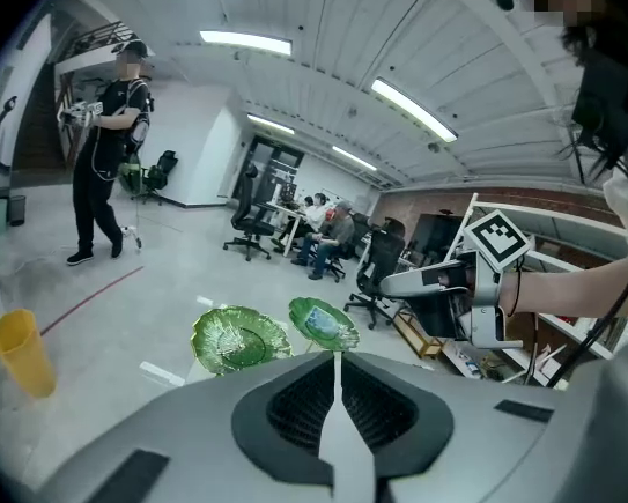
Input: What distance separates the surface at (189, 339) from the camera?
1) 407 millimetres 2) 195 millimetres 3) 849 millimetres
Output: 3
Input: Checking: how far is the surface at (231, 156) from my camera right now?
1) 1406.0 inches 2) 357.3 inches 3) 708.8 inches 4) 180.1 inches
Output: 4
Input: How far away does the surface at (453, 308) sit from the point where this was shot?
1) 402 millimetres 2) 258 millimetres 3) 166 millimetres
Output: 3
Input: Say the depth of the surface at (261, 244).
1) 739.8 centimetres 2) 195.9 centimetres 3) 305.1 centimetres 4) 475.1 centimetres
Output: 3
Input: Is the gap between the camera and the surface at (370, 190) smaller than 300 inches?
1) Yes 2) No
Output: 1
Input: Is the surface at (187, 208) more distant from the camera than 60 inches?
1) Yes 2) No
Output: 1
